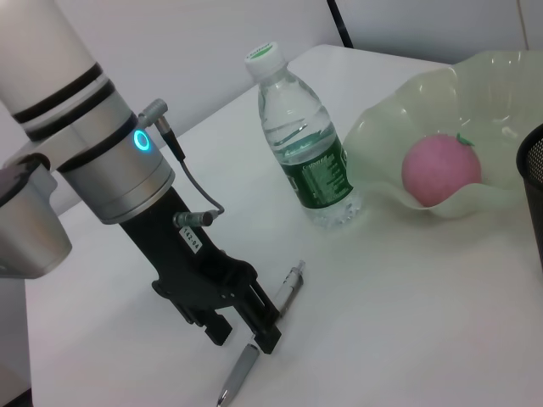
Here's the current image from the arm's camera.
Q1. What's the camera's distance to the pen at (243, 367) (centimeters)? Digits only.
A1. 40.2

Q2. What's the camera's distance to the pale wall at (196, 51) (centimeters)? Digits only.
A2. 82.4

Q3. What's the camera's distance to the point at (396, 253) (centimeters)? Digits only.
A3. 43.1

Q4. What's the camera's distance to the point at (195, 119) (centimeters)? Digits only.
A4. 87.7

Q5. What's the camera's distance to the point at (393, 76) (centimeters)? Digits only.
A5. 68.0

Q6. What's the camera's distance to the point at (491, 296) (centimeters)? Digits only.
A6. 36.0

